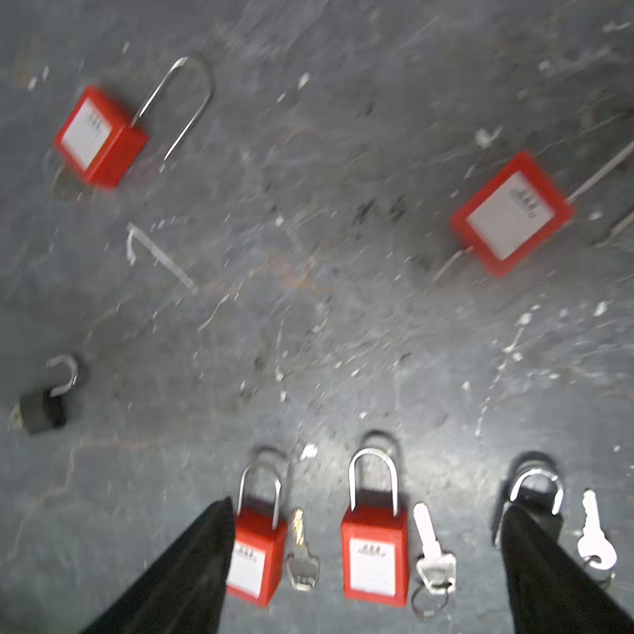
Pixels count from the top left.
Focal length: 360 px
Does dragging the open-shackle padlock @ (x=38, y=412) leftward take it away from the middle of the image? Answer: yes
Which side of the photo, top or bottom, should a crop start from so that the open-shackle padlock @ (x=38, y=412) disappears before the red padlock @ (x=376, y=529)? Answer: top
Taking horizontal pixel position as a number rising toward the right, does the open-shackle padlock @ (x=38, y=412) score lower than the red padlock @ (x=376, y=529)? Answer: yes
If you crop this photo from the bottom edge upward, is the open-shackle padlock @ (x=38, y=412) the last of the two to be cut away, compared with the red padlock @ (x=376, y=529)? Answer: yes
